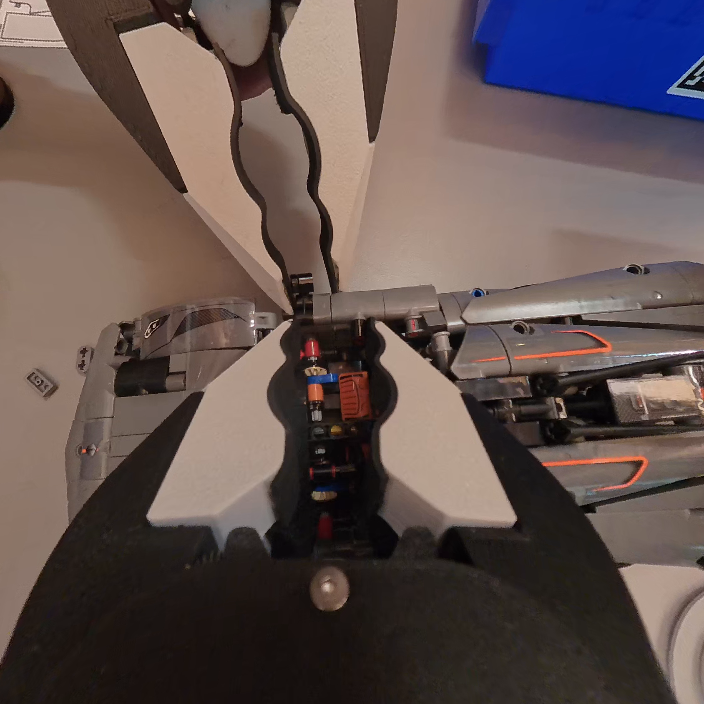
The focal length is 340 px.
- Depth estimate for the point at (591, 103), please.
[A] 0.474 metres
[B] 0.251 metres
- [B] 0.251 metres
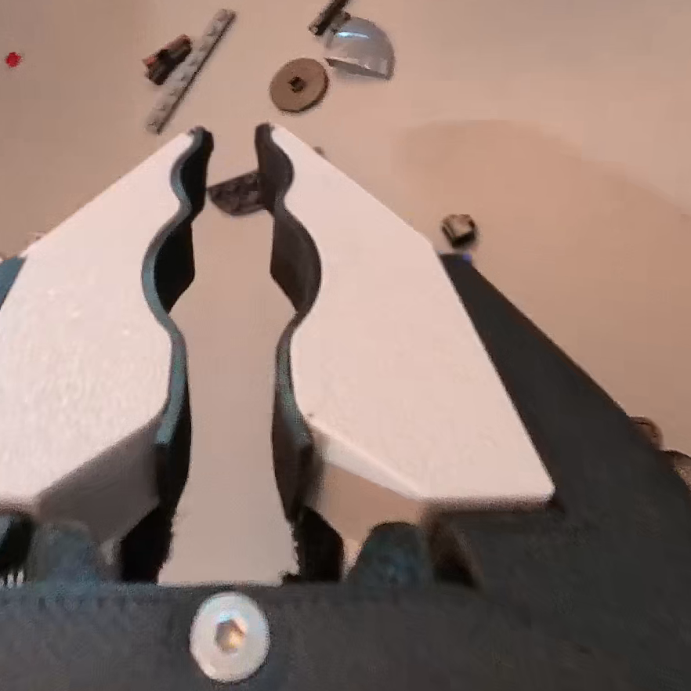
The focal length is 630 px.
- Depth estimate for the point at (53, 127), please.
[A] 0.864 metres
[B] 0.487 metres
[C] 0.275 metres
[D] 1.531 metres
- [C] 0.275 metres
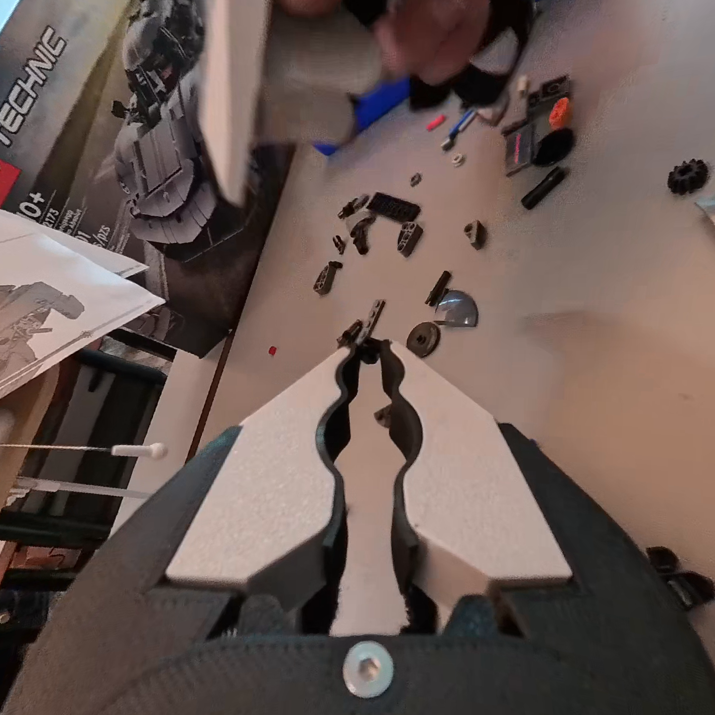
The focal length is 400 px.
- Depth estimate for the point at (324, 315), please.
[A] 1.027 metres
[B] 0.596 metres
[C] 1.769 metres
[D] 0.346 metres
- [D] 0.346 metres
